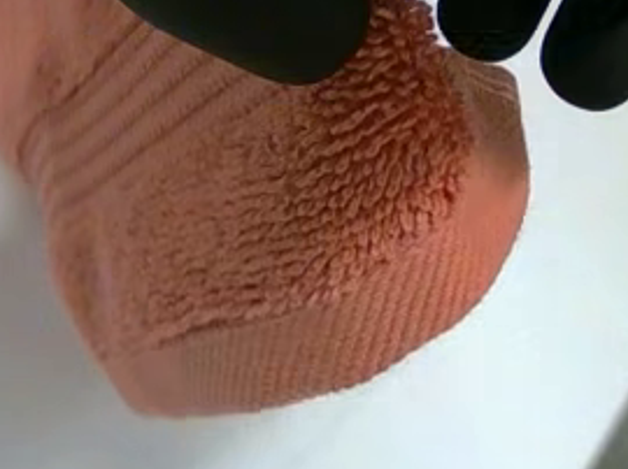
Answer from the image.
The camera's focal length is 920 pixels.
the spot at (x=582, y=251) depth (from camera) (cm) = 58.1
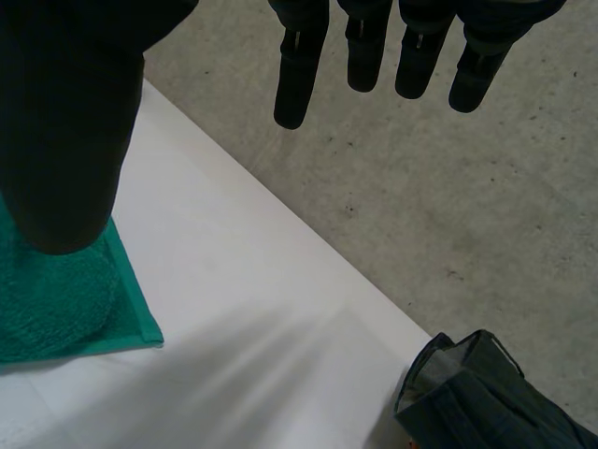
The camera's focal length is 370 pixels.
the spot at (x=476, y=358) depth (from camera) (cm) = 30.9
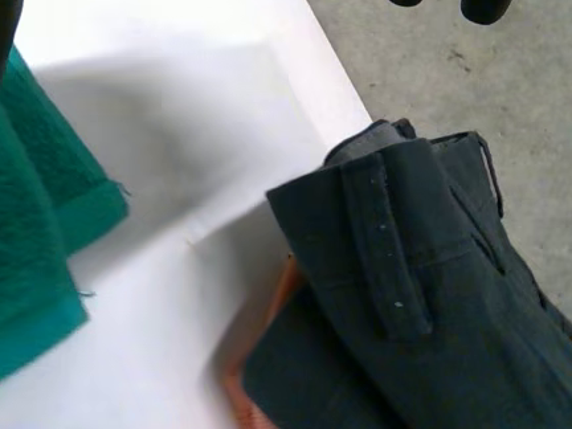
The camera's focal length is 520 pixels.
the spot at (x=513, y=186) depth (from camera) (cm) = 56.7
